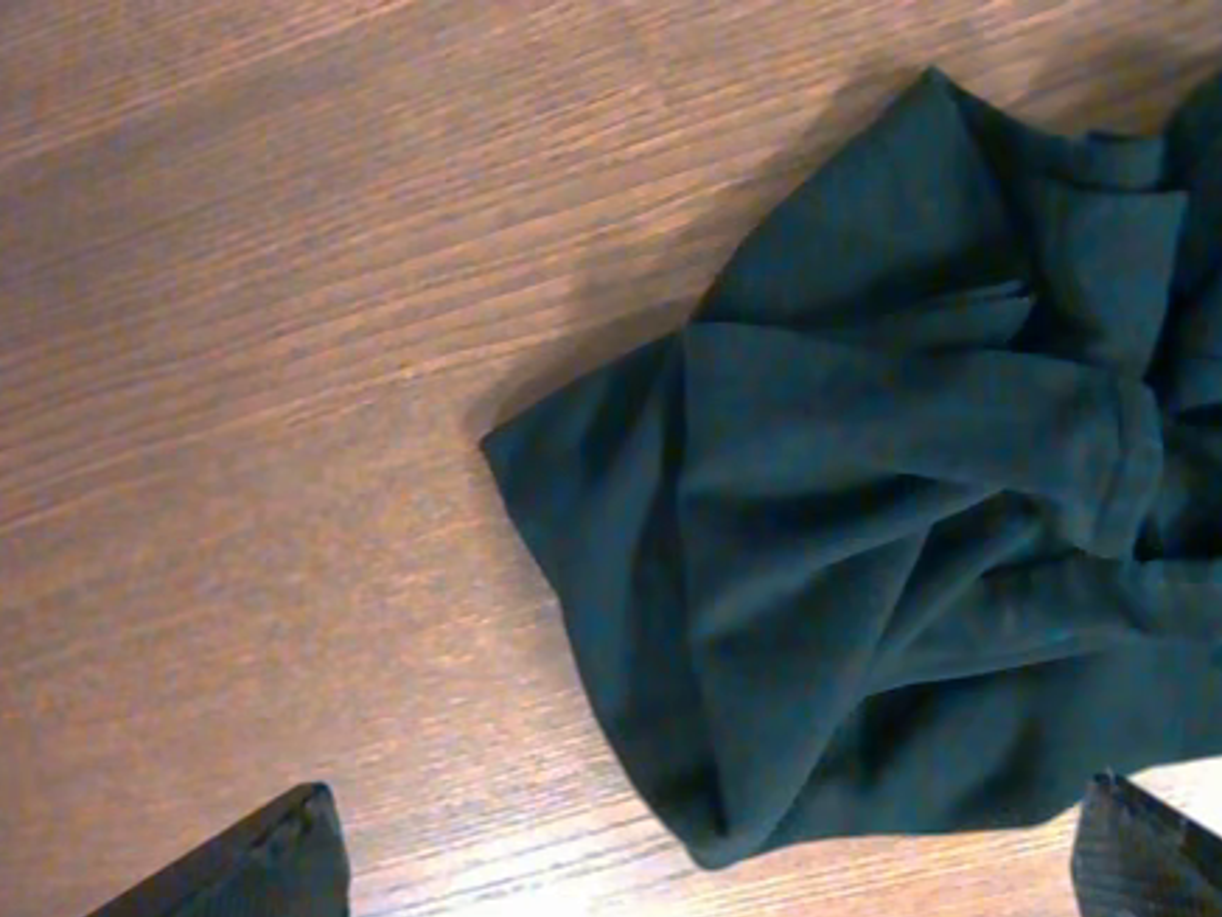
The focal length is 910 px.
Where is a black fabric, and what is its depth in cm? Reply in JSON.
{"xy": [1102, 419], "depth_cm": 20.2}
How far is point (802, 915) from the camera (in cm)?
28.3
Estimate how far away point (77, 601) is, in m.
0.298
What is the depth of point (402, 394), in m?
0.277
